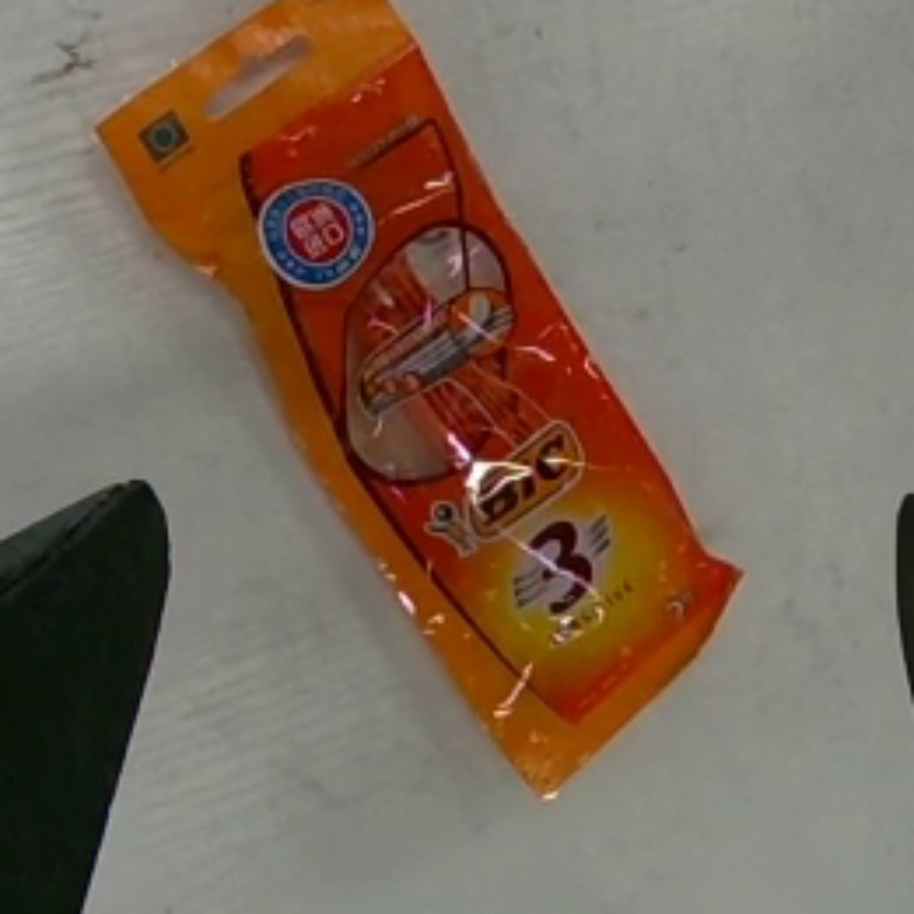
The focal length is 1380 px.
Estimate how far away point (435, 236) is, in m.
0.309
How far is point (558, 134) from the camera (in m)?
0.339
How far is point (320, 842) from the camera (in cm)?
32.0
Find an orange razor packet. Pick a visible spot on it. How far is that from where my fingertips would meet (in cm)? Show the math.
Where the fingertips would meet: pixel (534, 514), depth: about 14.9 cm
Orange razor packet: pixel (467, 435), depth: about 31.6 cm
Forward = object depth - fingertip depth = 31.6 - 14.9 = 16.7 cm
Right of the fingertips: about -2.1 cm
Down from the fingertips: about 0.1 cm
Total distance = sqrt(forward^2 + right^2 + down^2) = sqrt(16.7^2 + (-2.1)^2 + 0.1^2) = 16.8 cm
